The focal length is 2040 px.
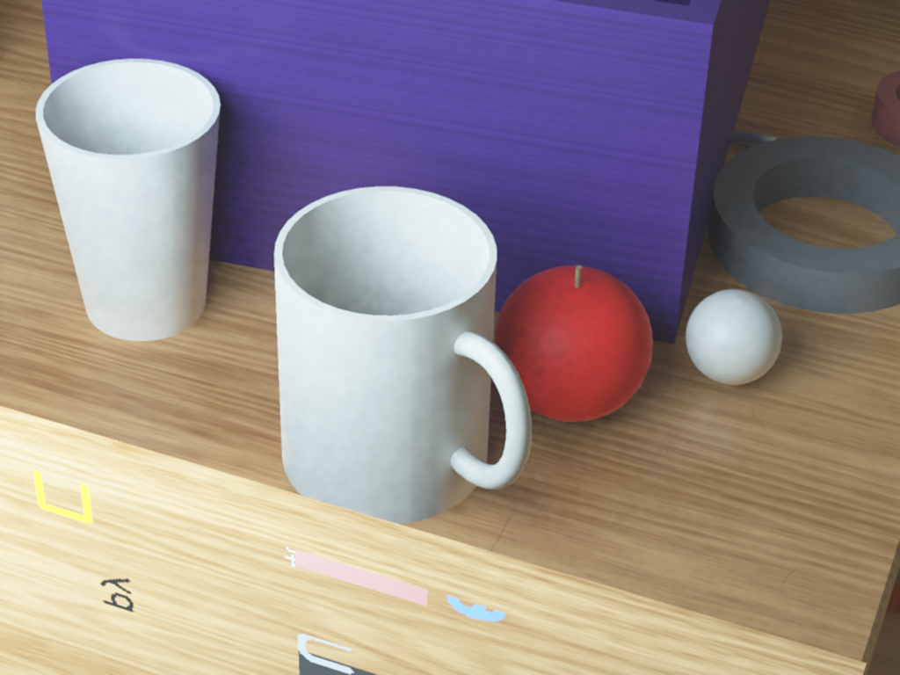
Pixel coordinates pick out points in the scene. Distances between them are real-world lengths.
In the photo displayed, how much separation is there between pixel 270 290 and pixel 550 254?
0.137 m

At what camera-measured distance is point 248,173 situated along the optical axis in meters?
0.946

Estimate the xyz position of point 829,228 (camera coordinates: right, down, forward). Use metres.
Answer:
(0.189, -0.055, 1.017)

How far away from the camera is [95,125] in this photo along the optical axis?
3.038 ft

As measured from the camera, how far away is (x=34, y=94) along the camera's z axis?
3.587 feet

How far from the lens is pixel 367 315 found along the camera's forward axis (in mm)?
780

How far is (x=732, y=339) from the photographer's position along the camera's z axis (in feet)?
2.932

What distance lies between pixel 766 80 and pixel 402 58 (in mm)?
308

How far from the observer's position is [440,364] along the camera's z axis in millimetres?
801

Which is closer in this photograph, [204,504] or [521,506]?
[204,504]

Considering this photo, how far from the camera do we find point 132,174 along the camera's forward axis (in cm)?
86.4

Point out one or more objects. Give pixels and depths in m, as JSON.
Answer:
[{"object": "ball", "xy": [734, 337], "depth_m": 0.894}]

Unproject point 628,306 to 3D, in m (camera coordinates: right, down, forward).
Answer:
(0.076, -0.013, 0.872)

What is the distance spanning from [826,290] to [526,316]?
6.67 inches

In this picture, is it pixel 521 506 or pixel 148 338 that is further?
pixel 148 338

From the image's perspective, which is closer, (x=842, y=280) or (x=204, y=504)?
(x=204, y=504)

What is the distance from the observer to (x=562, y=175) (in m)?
0.901

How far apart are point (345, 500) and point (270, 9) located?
21.7 cm
